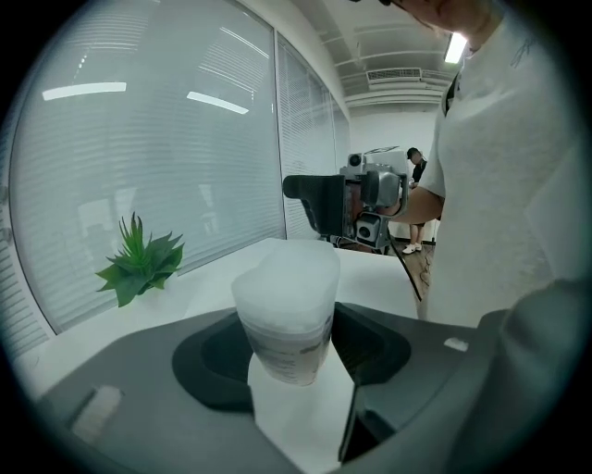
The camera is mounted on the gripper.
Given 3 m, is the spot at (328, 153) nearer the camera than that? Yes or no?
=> yes
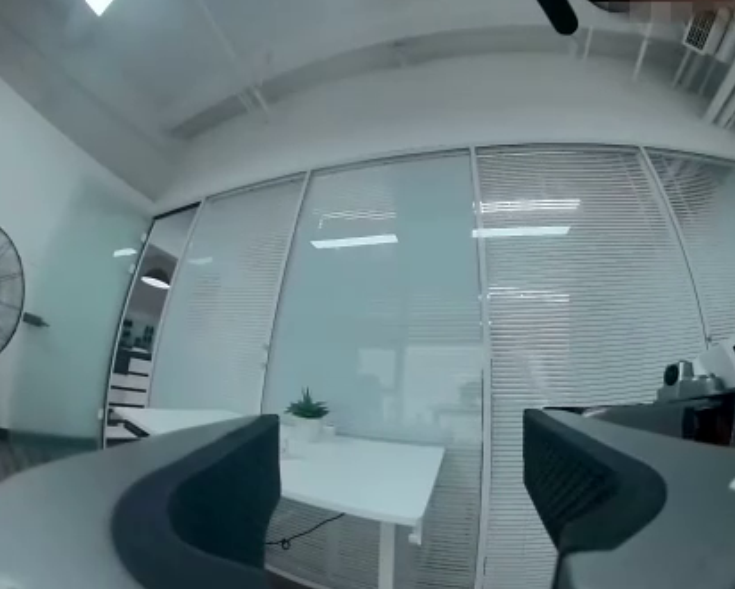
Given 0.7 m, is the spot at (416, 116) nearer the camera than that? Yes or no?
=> no
